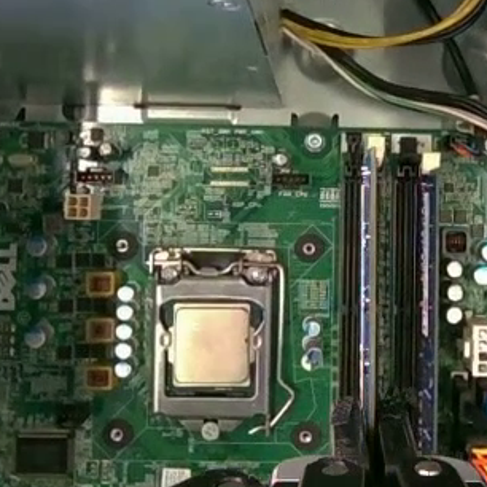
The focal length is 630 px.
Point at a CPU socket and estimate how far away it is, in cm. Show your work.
Position in the image: (217, 296)
Opposite edges: (217, 249), (217, 422)
Size in pixels = 422 - 249 = 173 px
Real size ≈ 6.8 cm
Depth = focal length × real size / size in pixels = 630 × 6.8 / 173 = 24.8 cm
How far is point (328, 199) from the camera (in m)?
0.257
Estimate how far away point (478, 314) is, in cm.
25.5
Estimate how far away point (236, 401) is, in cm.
24.7
